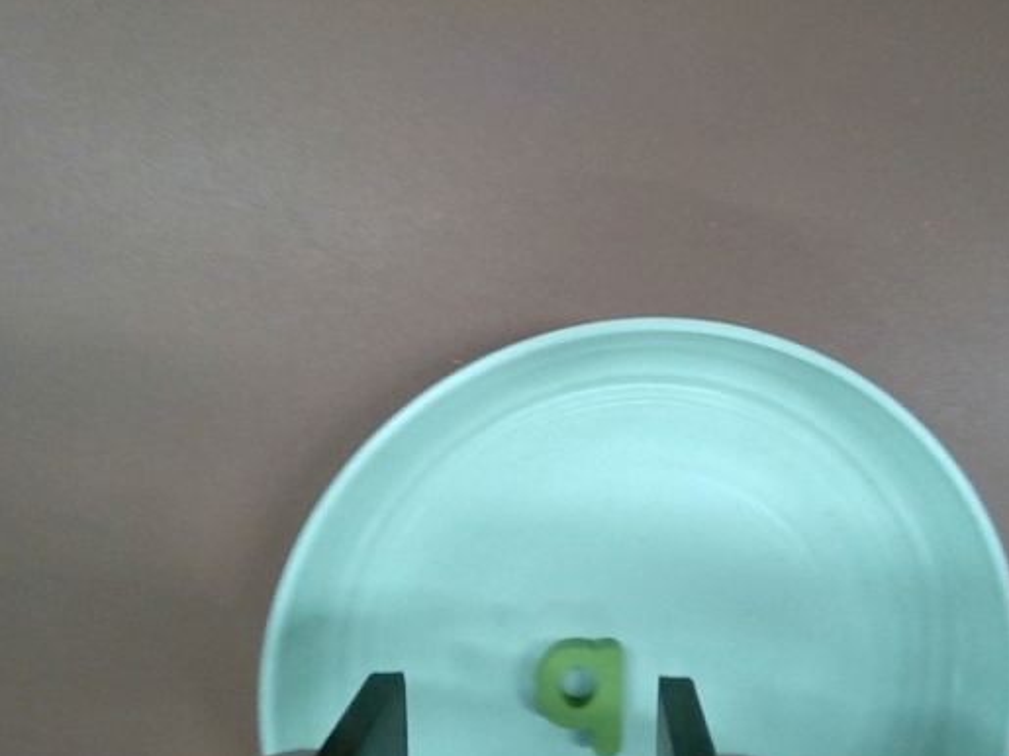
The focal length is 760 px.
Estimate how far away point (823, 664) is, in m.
0.22
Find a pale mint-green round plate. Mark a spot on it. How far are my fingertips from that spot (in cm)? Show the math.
Where the fingertips would meet: pixel (534, 717), depth ≈ 16.4 cm
Pale mint-green round plate: pixel (694, 492), depth ≈ 21.3 cm
Ahead = object depth - fingertip depth = 21.3 - 16.4 = 4.9 cm
Right of the fingertips ≈ 4.2 cm
Down from the fingertips ≈ -4.5 cm
Distance = sqrt(ahead^2 + right^2 + down^2) = sqrt(4.9^2 + 4.2^2 + (-4.5)^2) = 7.9 cm
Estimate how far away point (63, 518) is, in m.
0.21
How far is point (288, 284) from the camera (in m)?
0.21
